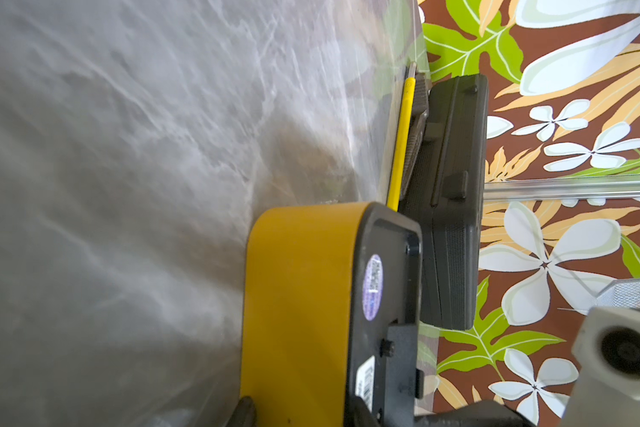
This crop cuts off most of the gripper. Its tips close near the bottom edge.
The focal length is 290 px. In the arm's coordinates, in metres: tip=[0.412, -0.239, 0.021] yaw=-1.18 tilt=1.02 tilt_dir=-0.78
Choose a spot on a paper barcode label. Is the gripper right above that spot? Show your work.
Paper barcode label: pixel (364, 386)
Where the gripper would land: (249, 393)
Gap right in the picture: about 0.012 m
Gap up in the picture: about 0.010 m
Picture right, in the arm's axes = (cos(yaw), sin(yaw)) = (cos(-1.18), sin(-1.18)) = (0.381, -0.925)
Picture up, in the arm's axes = (-sin(yaw), cos(yaw)) = (0.925, 0.381)
Move = gap right * picture right + gap up * picture up = 0.012 * (0.381, -0.925) + 0.010 * (0.925, 0.381) = (0.014, -0.007) m
Target = tip + move = (0.412, -0.239) + (0.014, -0.007) = (0.426, -0.246) m
Distance to move = sqrt(0.014^2 + (-0.007)^2) = 0.016 m
Lined up (within 0.02 m)? 0.016 < 0.02, so yes
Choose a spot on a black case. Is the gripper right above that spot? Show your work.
Black case: pixel (441, 202)
Where the gripper would land: (249, 393)
Gap right in the picture: about 0.201 m
Gap up in the picture: about 0.071 m
Picture right, in the arm's axes = (cos(yaw), sin(yaw)) = (cos(-1.18), sin(-1.18)) = (0.381, -0.925)
Picture up, in the arm's axes = (-sin(yaw), cos(yaw)) = (0.925, 0.381)
Move = gap right * picture right + gap up * picture up = 0.201 * (0.381, -0.925) + 0.071 * (0.925, 0.381) = (0.142, -0.159) m
Target = tip + move = (0.412, -0.239) + (0.142, -0.159) = (0.554, -0.398) m
Distance to move = sqrt(0.142^2 + (-0.159)^2) = 0.213 m
Lined up (within 0.02 m)? 0.213 >= 0.02, so no
